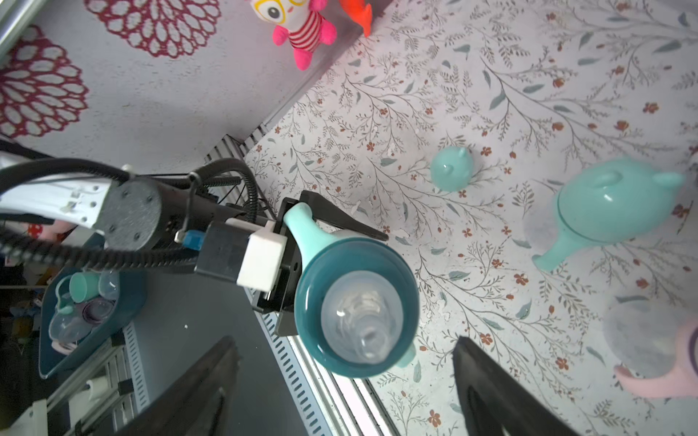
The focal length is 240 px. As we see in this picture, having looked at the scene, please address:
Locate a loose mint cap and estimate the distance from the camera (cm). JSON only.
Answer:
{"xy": [451, 168], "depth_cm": 38.4}

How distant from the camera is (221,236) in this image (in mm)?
150

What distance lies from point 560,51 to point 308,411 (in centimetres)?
71.6

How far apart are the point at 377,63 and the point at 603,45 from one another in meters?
0.379

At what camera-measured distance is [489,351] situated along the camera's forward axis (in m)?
0.352

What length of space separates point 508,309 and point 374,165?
31.2 centimetres

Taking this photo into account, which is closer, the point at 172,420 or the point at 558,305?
the point at 172,420

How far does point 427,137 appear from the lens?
0.461 meters

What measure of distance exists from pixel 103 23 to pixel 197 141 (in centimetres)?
26.3

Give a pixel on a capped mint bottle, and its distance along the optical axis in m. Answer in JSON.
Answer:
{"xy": [612, 211], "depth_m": 0.206}

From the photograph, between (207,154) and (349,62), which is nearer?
(349,62)

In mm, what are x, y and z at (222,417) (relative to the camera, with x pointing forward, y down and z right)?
(88, 69, -45)

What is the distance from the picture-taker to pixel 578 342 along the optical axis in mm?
320

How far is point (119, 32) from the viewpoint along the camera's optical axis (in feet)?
1.377

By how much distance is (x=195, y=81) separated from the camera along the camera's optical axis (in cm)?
53.9

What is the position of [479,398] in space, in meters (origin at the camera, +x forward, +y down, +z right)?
(0.084, 0.060, 0.046)

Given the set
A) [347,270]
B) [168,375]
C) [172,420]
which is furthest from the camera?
[168,375]

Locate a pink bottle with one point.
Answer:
(649, 351)

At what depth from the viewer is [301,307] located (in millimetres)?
116

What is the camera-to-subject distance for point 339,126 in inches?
21.23
